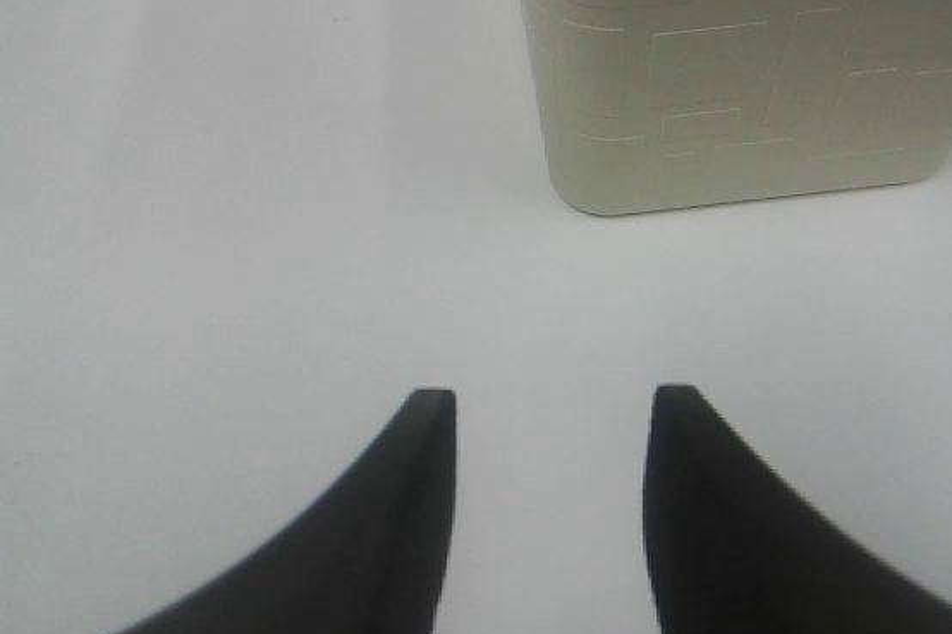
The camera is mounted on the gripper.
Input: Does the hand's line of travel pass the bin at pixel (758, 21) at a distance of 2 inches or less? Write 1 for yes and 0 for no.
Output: 0
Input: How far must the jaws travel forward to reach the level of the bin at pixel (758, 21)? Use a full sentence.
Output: The forward offset of the bin at pixel (758, 21) from the gripper's fingertips along the gripper's axis is 241 millimeters.
